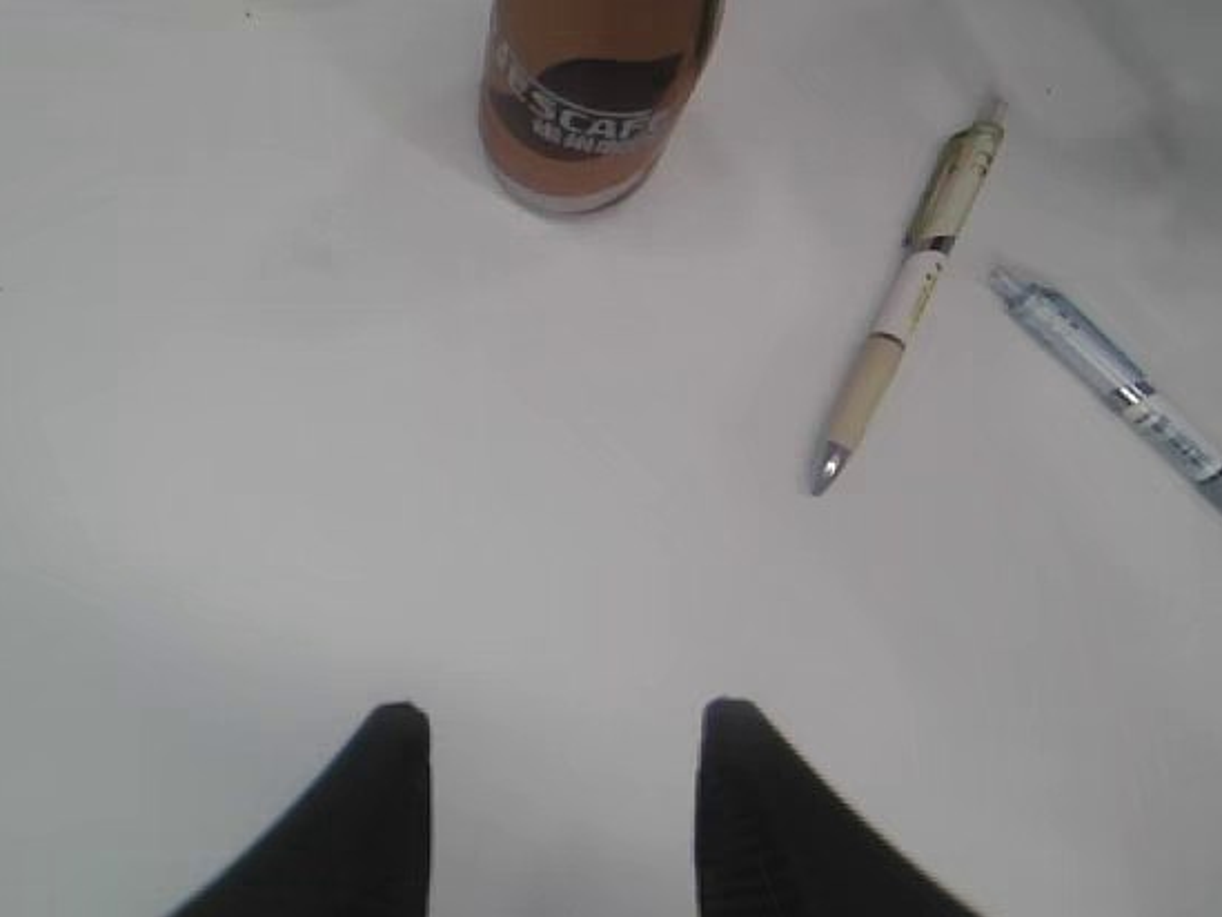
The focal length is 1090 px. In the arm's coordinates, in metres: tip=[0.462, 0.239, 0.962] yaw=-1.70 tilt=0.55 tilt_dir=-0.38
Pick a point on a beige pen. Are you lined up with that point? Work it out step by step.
Beige pen: pixel (969, 156)
Going straight down, the gripper lands at: (454, 710)
Gap right in the image ~ 0.162 m
Gap up in the image ~ 0.175 m
Image right, in the arm's axes = (cos(yaw), sin(yaw)) = (cos(-1.70), sin(-1.70)) = (-0.129, -0.992)
Image up, in the arm's axes = (-sin(yaw), cos(yaw)) = (0.992, -0.129)
Move = gap right * image right + gap up * image up = 0.162 * (-0.129, -0.992) + 0.175 * (0.992, -0.129) = (0.153, -0.183) m
Goal = tip + move = (0.462, 0.239) + (0.153, -0.183) = (0.615, 0.056) m
Length of the move = sqrt(0.153**2 + (-0.183)**2) = 0.239 m
Lined up (within 0.02 m)? 0.239 >= 0.02, so no
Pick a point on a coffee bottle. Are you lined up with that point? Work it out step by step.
Coffee bottle: pixel (593, 74)
Going straight down, the gripper lands at: (454, 710)
Gap right in the image ~ 0.026 m
Gap up in the image ~ 0.153 m
Image right, in the arm's axes = (cos(yaw), sin(yaw)) = (cos(-1.70), sin(-1.70)) = (-0.129, -0.992)
Image up, in the arm's axes = (-sin(yaw), cos(yaw)) = (0.992, -0.129)
Move = gap right * image right + gap up * image up = 0.026 * (-0.129, -0.992) + 0.153 * (0.992, -0.129) = (0.148, -0.046) m
Goal = tip + move = (0.462, 0.239) + (0.148, -0.046) = (0.610, 0.193) m
Length of the move = sqrt(0.148**2 + (-0.046)**2) = 0.155 m
Lined up (within 0.02 m)? 0.155 >= 0.02, so no
